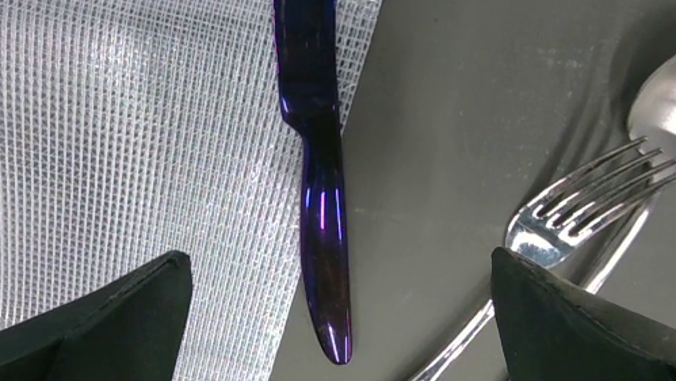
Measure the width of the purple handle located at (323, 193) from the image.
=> 16 mm
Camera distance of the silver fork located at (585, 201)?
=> 182 mm
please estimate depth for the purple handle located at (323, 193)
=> 184 mm
